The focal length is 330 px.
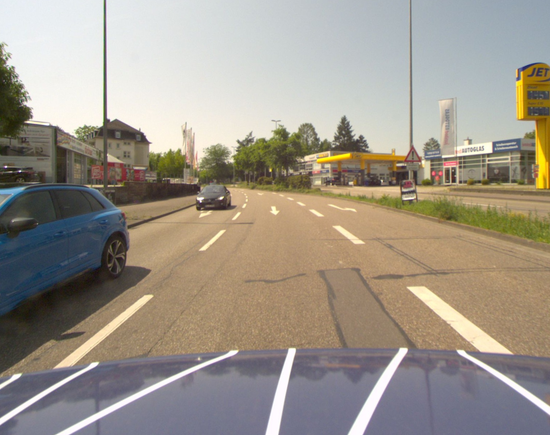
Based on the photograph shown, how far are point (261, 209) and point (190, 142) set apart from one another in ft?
83.8

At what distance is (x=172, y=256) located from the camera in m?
7.75

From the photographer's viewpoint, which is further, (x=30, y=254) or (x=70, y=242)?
(x=70, y=242)

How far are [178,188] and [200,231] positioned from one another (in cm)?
2143

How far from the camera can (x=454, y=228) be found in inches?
378

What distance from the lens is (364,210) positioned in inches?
649

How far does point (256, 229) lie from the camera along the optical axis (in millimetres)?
11521

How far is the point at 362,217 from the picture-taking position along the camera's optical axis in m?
13.7

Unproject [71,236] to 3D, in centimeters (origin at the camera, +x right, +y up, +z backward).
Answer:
(-273, -23, -466)

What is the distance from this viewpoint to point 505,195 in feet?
70.3

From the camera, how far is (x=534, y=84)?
18.7 meters

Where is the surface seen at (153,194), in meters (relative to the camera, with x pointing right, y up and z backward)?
(-9.37, 1.91, -26.17)

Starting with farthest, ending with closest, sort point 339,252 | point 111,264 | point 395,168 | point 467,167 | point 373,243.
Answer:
point 395,168 > point 467,167 > point 373,243 > point 339,252 > point 111,264

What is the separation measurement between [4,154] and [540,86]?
4272 cm

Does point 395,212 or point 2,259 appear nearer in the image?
point 2,259

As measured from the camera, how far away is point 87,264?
16.4ft

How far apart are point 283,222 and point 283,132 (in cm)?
3061

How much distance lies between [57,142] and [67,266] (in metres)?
33.6

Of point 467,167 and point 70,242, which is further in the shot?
point 467,167

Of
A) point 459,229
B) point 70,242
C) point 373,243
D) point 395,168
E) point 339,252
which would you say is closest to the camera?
point 70,242

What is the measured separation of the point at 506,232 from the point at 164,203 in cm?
2055

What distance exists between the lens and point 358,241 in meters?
8.71

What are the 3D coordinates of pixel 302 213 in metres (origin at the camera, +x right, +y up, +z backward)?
(1.42, 0.26, -16.27)
